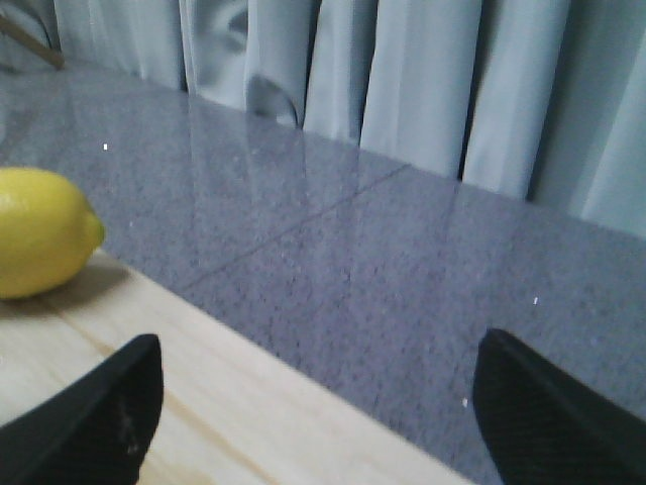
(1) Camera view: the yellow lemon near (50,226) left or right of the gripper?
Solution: Left.
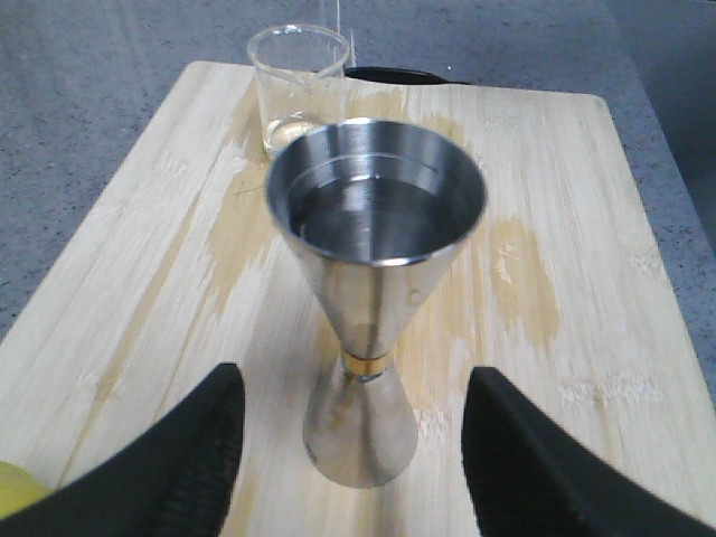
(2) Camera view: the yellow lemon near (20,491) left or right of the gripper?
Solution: Left.
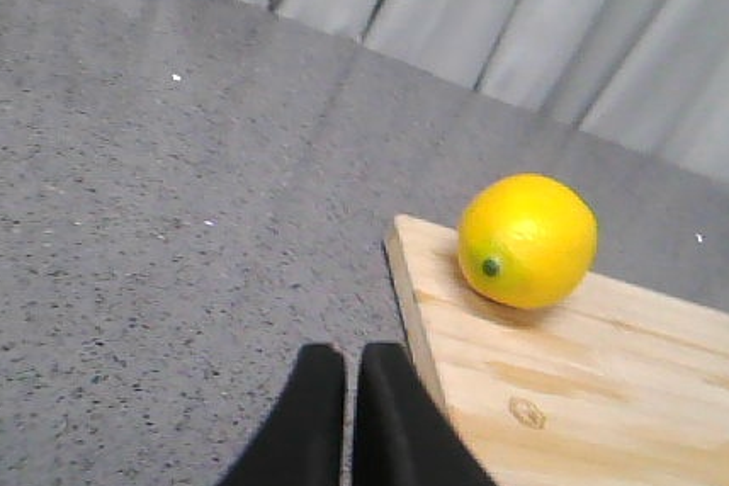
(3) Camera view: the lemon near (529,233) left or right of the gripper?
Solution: Right.
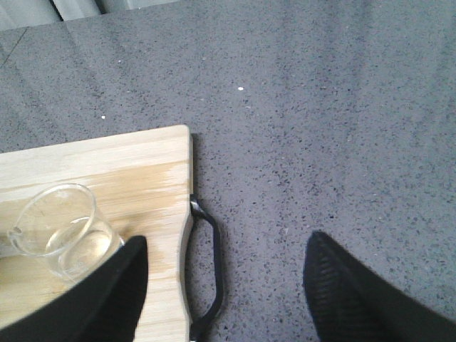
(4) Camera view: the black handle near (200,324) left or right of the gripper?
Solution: Left.
